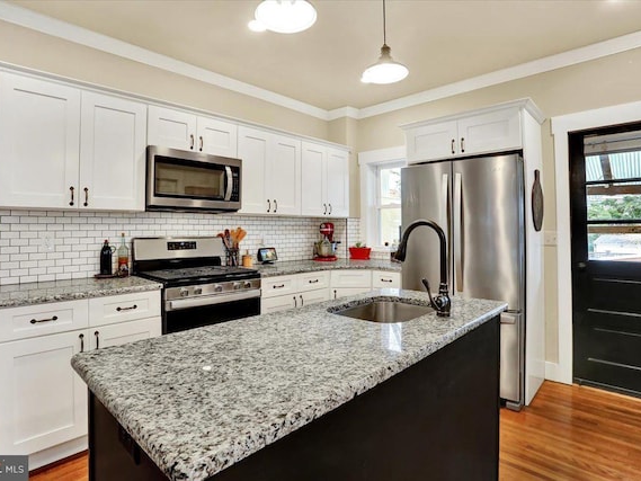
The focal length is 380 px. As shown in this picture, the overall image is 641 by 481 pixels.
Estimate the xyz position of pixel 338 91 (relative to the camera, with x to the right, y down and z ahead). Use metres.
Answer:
(0.19, -1.56, 4.00)

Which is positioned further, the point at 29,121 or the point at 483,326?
the point at 29,121

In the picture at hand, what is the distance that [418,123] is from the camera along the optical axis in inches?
133

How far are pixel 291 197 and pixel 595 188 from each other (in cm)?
260

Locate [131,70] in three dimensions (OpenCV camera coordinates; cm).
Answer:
(-152, -136, 302)

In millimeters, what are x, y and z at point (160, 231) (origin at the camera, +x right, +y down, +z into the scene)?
(-1329, -75, 3139)

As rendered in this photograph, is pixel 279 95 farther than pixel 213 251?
Yes

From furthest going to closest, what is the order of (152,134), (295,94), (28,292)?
(295,94) > (152,134) > (28,292)

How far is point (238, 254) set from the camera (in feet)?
11.9

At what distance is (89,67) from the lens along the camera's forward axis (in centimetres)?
280

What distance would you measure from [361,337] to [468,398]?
2.21ft

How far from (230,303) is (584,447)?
2407 mm

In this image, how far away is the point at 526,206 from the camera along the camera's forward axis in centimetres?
283

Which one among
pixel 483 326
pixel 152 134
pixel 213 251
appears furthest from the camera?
pixel 213 251

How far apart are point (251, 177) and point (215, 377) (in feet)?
9.01

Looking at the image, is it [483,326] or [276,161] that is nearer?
[483,326]

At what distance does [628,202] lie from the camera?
303 centimetres

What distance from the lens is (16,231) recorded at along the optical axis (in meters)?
2.44

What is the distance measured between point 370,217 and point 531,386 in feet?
7.84

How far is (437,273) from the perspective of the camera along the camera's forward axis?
120 inches

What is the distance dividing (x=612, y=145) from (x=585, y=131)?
0.22 meters

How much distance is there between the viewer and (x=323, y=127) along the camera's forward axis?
4.68 meters

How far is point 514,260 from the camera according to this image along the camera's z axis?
9.07 feet
